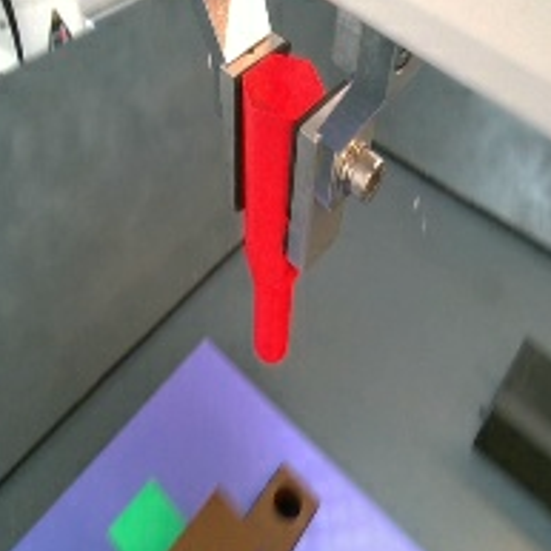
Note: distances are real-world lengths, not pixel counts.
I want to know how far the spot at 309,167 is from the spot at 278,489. roughly 21.1 centimeters
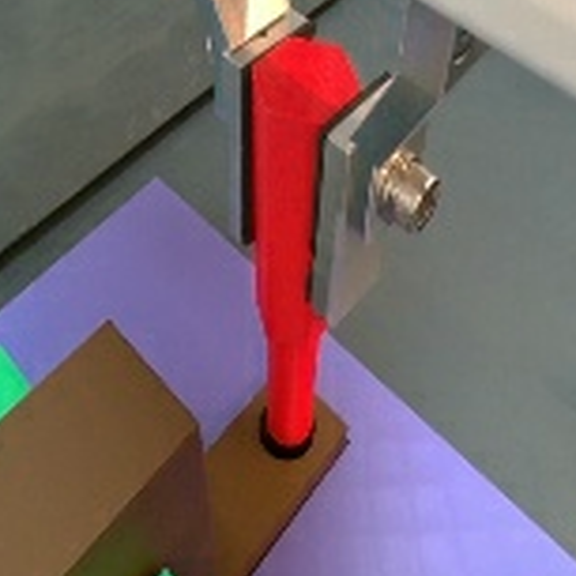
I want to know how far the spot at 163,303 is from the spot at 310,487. roughly 8.6 centimeters
